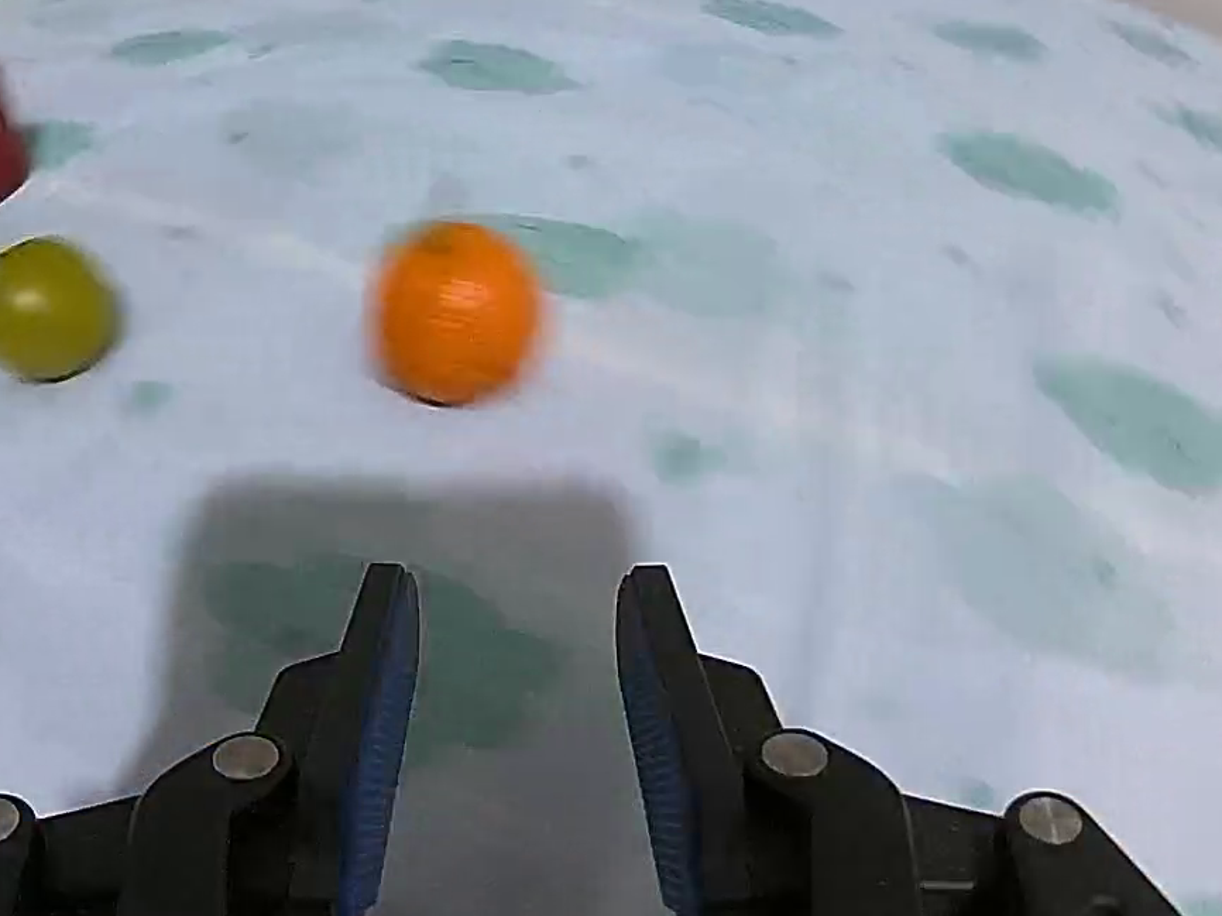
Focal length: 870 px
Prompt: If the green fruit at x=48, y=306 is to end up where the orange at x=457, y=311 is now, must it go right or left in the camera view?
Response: Right.

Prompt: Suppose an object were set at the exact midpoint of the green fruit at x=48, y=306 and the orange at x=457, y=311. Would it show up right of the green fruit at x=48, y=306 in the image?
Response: Yes.

